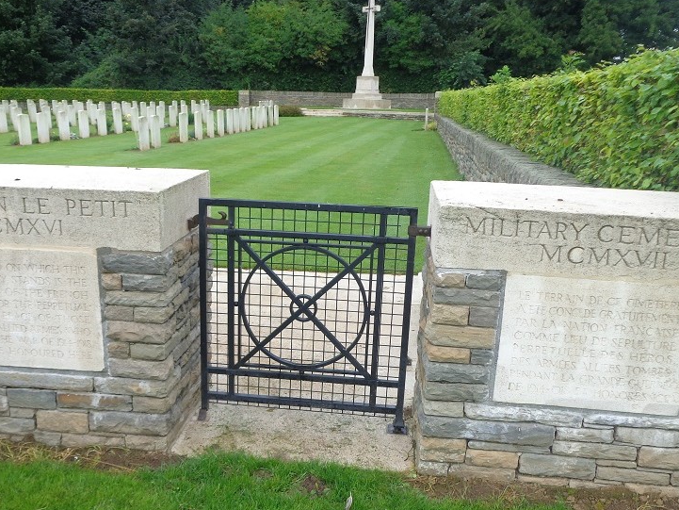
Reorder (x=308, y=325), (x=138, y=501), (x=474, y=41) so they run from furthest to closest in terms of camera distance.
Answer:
(x=474, y=41)
(x=308, y=325)
(x=138, y=501)

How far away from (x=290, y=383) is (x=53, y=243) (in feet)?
5.03

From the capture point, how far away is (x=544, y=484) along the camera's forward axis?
3.11m

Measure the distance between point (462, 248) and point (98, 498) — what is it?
1941 mm

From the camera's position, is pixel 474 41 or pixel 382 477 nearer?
pixel 382 477

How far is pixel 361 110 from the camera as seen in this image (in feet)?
105

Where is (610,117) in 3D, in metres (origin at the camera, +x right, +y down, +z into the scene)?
(1.83, -0.93, 4.61)

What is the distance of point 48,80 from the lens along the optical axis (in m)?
36.7

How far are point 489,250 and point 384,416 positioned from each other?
1.30 metres

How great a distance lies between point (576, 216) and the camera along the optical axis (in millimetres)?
2843

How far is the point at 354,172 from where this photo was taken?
1181 centimetres

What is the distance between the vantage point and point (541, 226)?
2.87 m

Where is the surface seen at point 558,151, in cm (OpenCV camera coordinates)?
(185, -87, 570)

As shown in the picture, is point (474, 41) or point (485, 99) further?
point (474, 41)

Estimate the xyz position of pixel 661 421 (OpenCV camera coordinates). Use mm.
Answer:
(1439, 748, 3021)

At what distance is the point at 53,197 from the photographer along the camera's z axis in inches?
118

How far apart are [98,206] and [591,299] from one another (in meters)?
2.25

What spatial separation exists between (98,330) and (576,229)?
225 cm

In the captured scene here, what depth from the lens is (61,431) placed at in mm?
3273

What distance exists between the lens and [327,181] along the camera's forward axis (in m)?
10.7

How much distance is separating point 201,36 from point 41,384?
38769 millimetres

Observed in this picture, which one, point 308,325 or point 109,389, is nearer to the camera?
point 109,389

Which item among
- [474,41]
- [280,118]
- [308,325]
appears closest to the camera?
[308,325]
